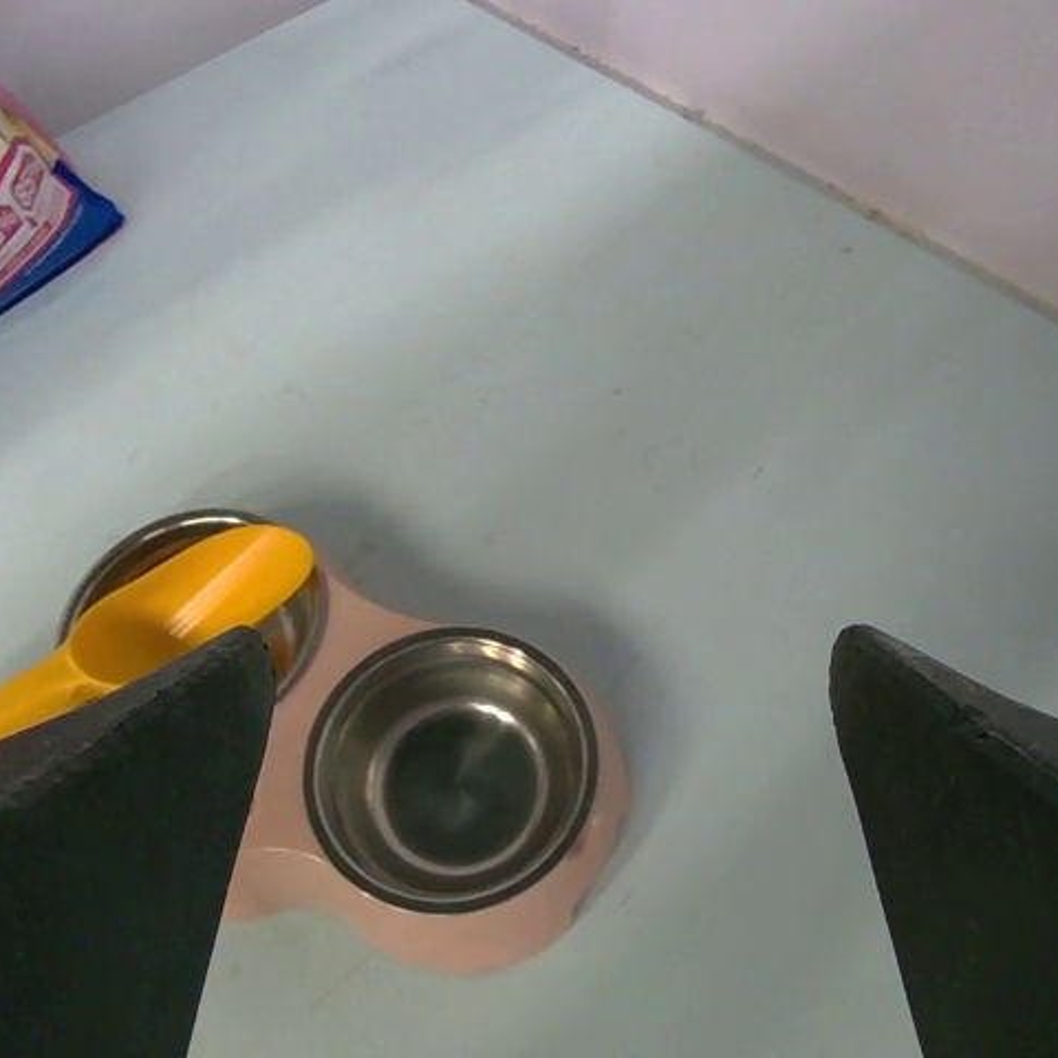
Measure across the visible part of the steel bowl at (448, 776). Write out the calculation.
Real size: about 13.2 cm
Opposite edges: (305, 770), (596, 770)
Size in pixels = 596 - 305 = 291 px
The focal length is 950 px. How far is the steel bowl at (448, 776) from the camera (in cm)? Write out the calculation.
Distance = focal length * real size / size in pixels = 950 * 13.2 / 291 = 43.1 cm
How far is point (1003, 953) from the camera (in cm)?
9.2
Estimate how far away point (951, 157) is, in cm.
64.0
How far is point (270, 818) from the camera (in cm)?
41.8
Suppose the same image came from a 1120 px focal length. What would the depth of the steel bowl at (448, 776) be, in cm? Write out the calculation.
Distance = focal length * real size / size in pixels = 1120 * 13.2 / 291 = 50.8 cm
